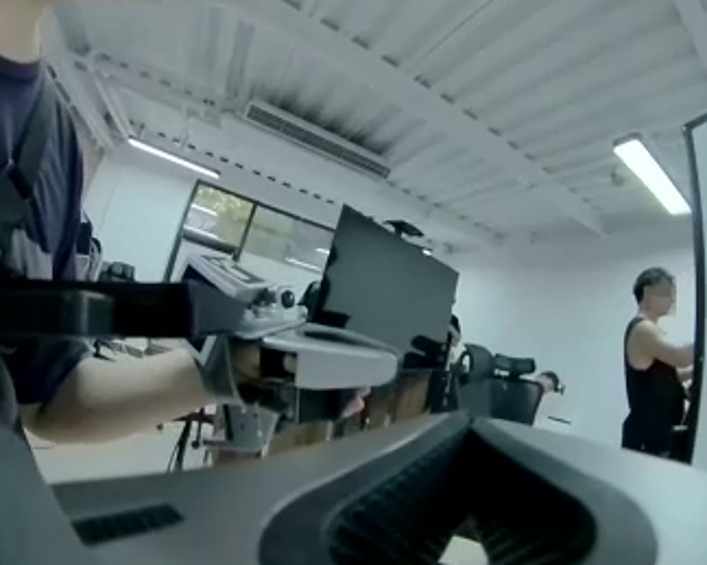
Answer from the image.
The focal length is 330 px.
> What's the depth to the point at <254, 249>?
5.333 m
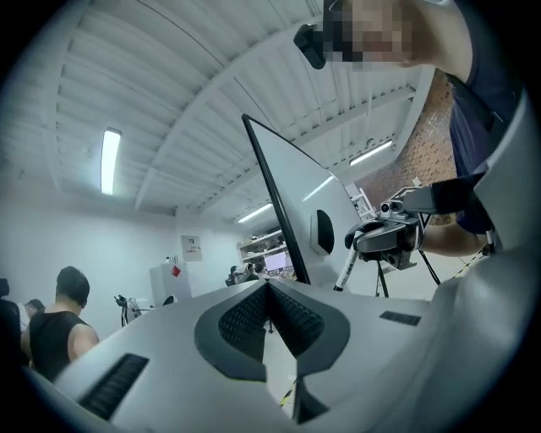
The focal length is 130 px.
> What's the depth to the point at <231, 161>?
2.159 m
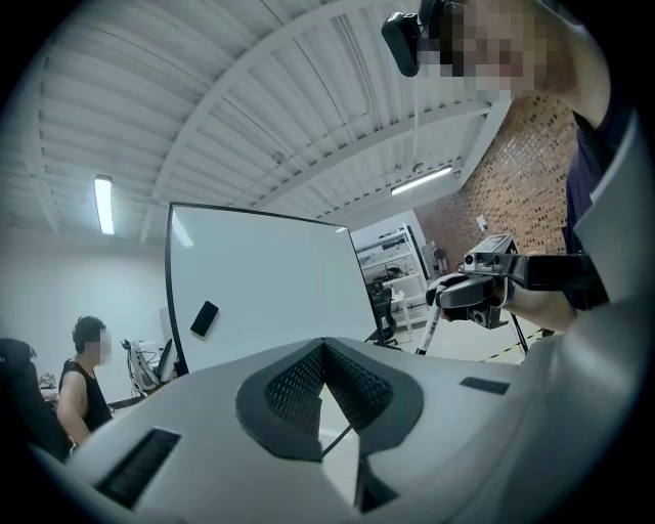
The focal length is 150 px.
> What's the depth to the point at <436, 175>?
2.235 m
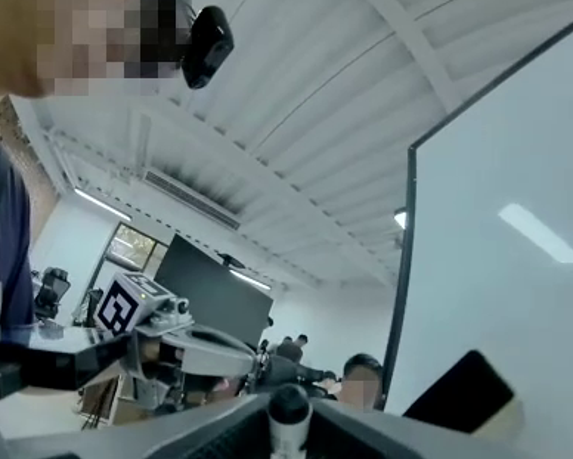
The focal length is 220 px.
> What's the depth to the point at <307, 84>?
1.542 m
